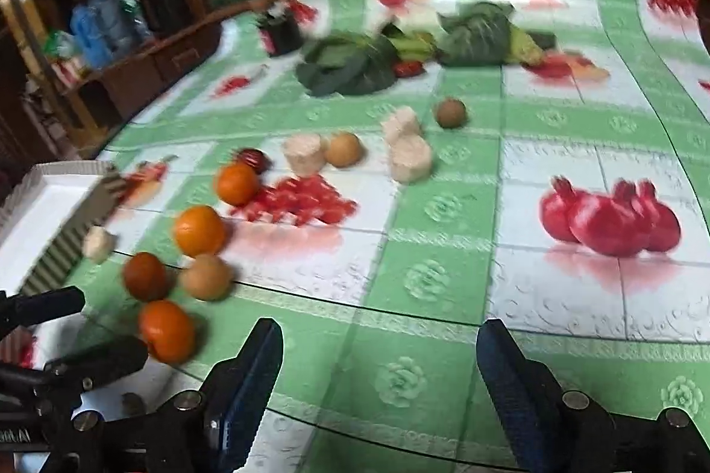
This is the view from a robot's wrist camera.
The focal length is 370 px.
[INFO] the rough beige-brown fruit chunk at [304, 147] width estimate: 2.6cm
